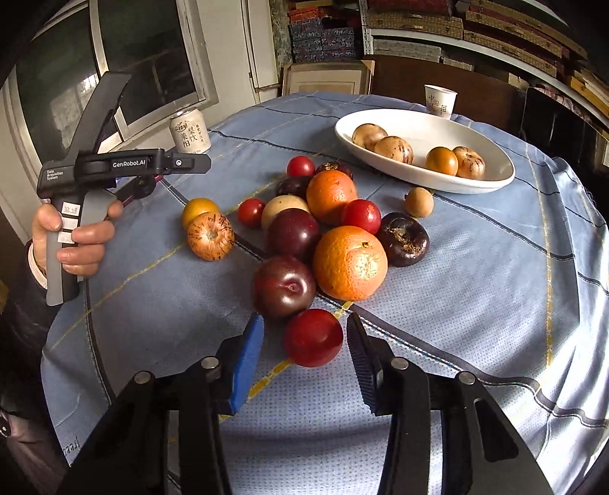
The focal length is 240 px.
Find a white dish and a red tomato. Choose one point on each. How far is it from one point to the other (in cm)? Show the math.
White dish: at (426, 131), depth ≈ 32.0 cm
Red tomato: at (314, 334), depth ≈ 11.3 cm
Difference across the image ≈ 32.6 cm
Depth difference = 32.0 − 11.3 = 20.7 cm
Distance = √(difference across the image² + depth difference²) = √(32.6² + 20.7²) = 38.6 cm
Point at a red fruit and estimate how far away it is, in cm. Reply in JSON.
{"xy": [301, 165], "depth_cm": 22.7}
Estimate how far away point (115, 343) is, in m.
0.13
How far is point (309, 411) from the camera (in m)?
0.10
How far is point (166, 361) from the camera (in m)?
0.12
